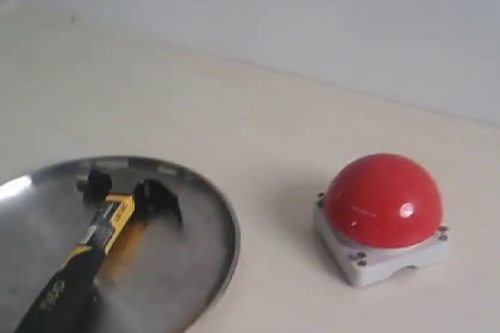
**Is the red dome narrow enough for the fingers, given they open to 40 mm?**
No

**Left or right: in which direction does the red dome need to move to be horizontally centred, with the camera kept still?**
Left

